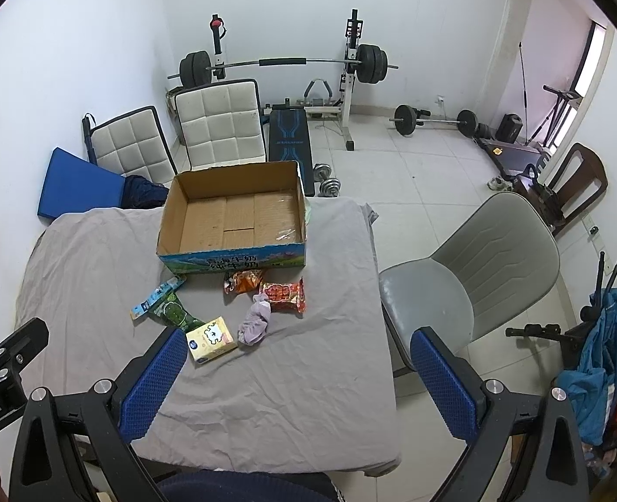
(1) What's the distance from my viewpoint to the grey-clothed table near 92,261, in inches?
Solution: About 23.7 in.
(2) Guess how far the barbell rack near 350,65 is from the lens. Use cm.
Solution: About 156.3 cm.
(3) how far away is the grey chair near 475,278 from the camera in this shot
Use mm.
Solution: About 838 mm.
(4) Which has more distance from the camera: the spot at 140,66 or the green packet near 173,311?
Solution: The spot at 140,66.
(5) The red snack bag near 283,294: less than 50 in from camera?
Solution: Yes.
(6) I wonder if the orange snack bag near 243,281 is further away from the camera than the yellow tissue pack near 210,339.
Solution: Yes.
